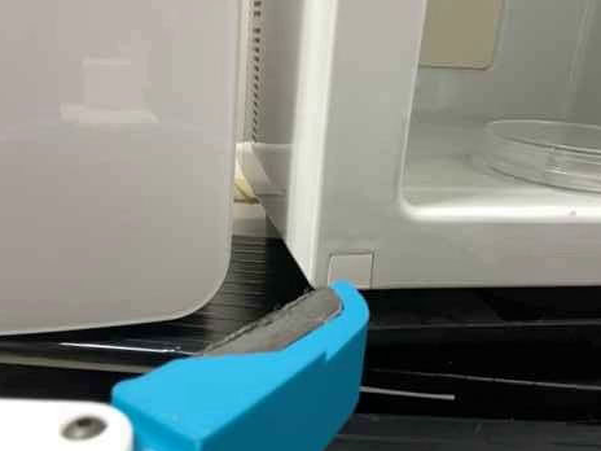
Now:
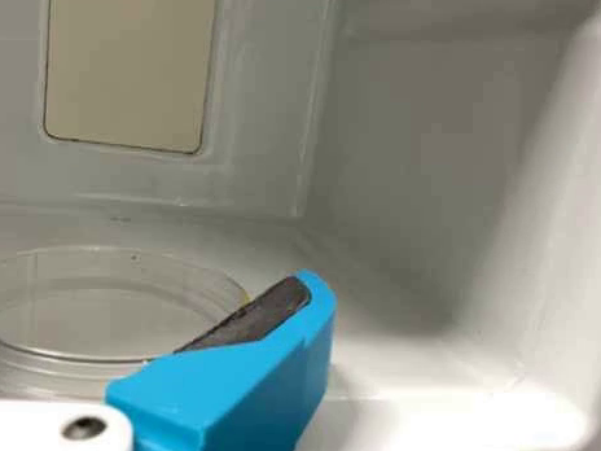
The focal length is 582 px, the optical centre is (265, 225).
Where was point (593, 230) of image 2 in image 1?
out of view
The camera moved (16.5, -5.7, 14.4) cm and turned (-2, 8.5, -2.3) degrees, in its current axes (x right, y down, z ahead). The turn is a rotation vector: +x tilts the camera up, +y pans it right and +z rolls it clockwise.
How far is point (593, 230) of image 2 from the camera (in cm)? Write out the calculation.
Same point in image 1: out of view, so can't triangulate
Estimated depth: about 17.8 cm
